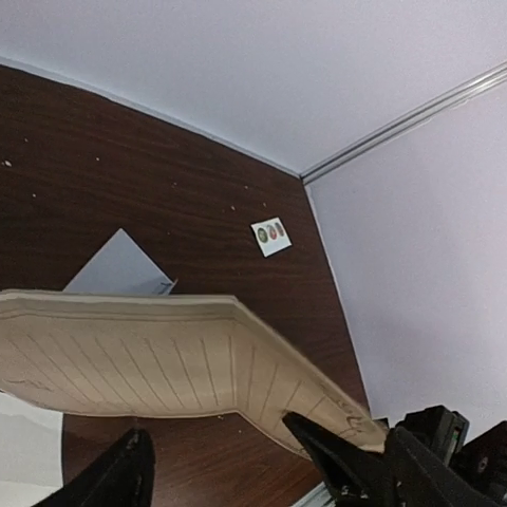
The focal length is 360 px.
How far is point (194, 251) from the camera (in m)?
0.55
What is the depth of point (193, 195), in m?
0.59
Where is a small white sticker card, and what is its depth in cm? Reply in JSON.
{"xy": [270, 232], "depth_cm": 73.9}
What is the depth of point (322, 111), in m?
0.75
